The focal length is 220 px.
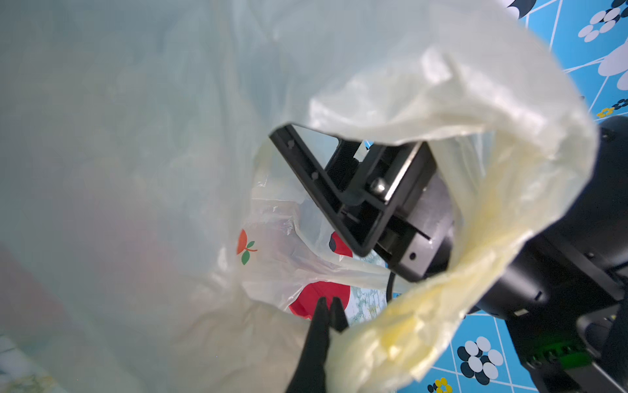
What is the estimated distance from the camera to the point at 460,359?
0.681 m

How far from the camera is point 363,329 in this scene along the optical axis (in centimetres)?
6.6

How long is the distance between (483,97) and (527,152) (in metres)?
0.018

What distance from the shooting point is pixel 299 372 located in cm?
5.8

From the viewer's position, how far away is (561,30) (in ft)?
1.679

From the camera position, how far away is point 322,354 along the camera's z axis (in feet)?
0.199

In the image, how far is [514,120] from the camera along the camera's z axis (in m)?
0.048

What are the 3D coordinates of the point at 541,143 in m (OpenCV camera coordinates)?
(0.048, -0.008, 0.049)

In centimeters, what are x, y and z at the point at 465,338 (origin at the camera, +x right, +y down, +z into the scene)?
(43.7, 45.9, 69.5)

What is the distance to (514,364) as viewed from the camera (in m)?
0.618

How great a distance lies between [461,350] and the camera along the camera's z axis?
68.8cm

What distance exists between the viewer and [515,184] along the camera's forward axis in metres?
0.054

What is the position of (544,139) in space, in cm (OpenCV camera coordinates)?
(4.8, -0.9, 4.8)
